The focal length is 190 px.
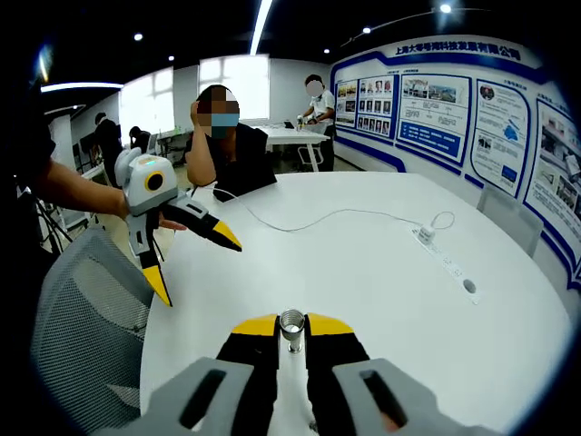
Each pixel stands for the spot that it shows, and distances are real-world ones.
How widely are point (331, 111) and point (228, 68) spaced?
2966 millimetres

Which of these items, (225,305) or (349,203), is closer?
(225,305)

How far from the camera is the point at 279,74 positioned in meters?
3.400

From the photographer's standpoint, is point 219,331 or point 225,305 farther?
point 225,305

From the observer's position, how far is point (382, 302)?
26.0 centimetres

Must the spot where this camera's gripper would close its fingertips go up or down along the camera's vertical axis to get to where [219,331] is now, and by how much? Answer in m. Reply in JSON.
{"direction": "down", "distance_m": 0.083}

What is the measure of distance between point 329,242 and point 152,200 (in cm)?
32.6

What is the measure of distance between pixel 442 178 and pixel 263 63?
13.969 ft

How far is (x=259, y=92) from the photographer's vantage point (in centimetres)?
354.4

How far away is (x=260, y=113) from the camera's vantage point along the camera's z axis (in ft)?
12.508

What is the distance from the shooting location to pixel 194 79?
117.08 inches

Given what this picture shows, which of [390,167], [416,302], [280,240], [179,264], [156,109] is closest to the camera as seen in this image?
[416,302]

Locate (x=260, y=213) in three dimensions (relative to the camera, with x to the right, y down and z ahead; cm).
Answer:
(-8.7, -3.1, 48.8)

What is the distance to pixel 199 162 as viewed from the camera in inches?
24.62

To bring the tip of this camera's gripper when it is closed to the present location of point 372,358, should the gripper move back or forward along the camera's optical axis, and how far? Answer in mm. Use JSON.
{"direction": "forward", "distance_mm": 60}

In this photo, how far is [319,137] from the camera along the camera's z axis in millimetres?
2017

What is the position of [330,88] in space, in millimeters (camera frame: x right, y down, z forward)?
(909, -3351, 3776)

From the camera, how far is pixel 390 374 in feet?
0.143

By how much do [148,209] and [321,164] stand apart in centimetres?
253.6

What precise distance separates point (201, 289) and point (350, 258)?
273 mm

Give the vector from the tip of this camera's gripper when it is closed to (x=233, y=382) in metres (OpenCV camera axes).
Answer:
(-0.023, -0.011, -0.082)

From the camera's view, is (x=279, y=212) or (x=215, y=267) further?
(x=279, y=212)

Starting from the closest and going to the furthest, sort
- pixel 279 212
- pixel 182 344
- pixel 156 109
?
pixel 182 344, pixel 279 212, pixel 156 109

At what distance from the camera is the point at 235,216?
47.2 centimetres

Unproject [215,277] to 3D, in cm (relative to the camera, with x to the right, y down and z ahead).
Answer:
(-13.4, 9.0, 30.0)

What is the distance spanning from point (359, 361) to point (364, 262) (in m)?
0.304

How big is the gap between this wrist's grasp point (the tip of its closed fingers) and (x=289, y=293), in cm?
16.2
